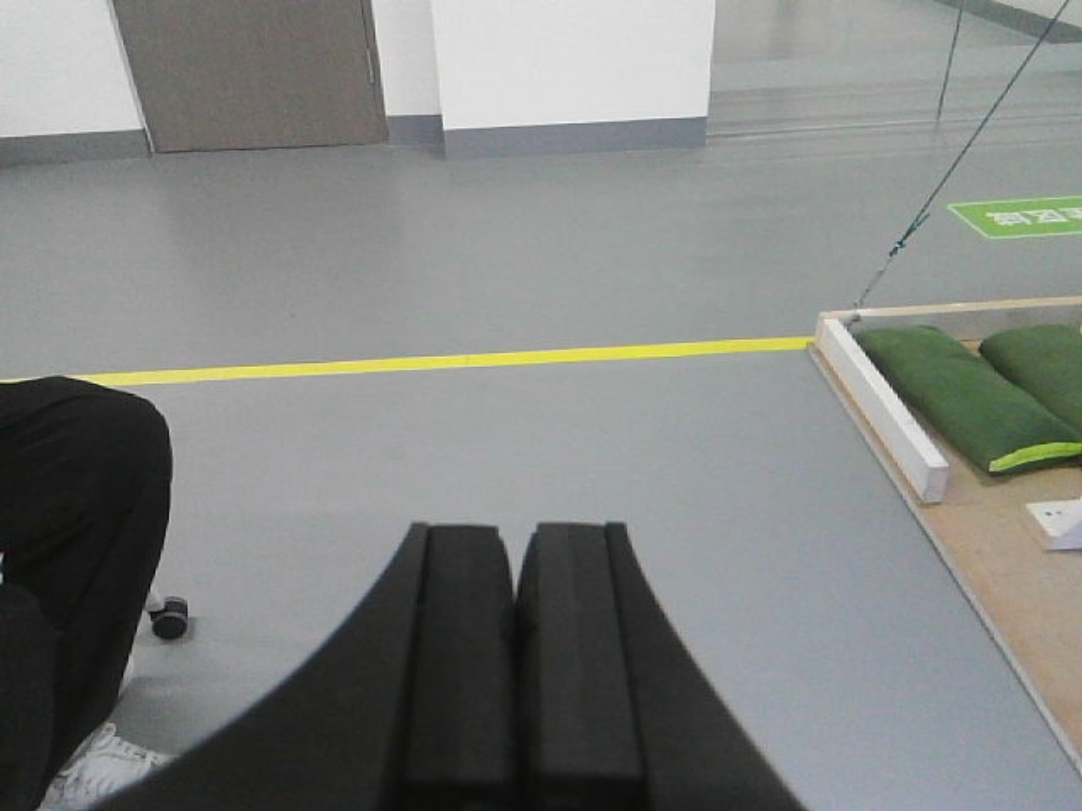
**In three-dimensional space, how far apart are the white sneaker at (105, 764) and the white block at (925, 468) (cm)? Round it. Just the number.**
125

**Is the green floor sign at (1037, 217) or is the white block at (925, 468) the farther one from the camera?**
green floor sign

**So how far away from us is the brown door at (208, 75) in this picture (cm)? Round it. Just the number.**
320

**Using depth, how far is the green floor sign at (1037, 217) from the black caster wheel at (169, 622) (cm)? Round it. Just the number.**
245

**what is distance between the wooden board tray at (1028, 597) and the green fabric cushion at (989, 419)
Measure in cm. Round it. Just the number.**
34

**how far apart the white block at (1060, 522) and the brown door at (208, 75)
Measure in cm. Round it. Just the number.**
309

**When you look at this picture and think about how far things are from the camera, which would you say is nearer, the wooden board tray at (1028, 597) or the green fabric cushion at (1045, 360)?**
wooden board tray

